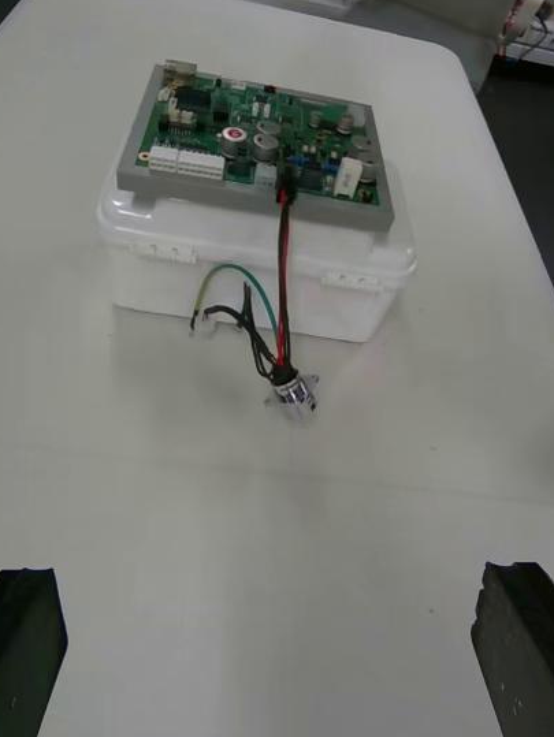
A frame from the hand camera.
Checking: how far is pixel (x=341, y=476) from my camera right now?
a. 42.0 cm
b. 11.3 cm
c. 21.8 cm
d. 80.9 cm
a. 42.0 cm
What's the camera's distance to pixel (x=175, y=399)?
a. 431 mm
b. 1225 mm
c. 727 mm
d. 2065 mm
a. 431 mm
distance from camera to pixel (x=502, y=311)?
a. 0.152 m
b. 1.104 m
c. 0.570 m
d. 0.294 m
c. 0.570 m
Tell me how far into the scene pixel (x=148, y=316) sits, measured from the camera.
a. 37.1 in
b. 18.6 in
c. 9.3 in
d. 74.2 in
b. 18.6 in
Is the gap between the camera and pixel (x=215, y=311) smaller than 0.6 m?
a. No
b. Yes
b. Yes
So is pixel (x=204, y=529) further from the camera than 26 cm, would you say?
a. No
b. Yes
b. Yes
